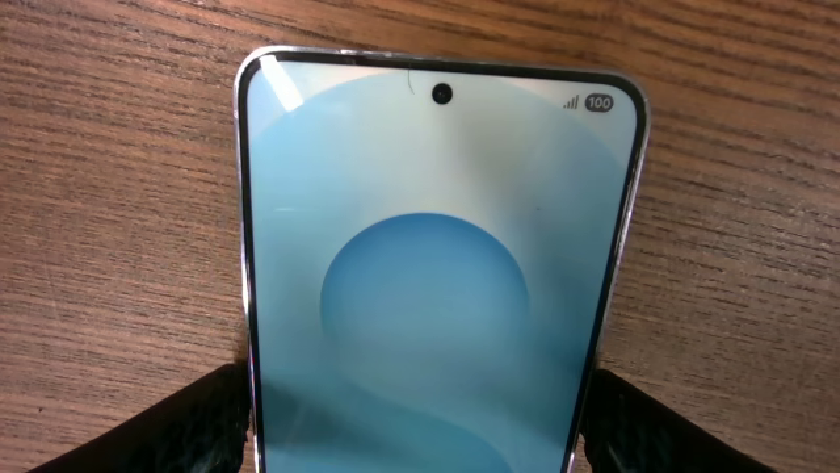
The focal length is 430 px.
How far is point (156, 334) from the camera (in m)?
0.094
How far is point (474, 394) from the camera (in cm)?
8.8
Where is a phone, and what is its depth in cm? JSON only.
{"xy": [439, 172], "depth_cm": 7.6}
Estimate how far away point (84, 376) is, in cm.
9.8
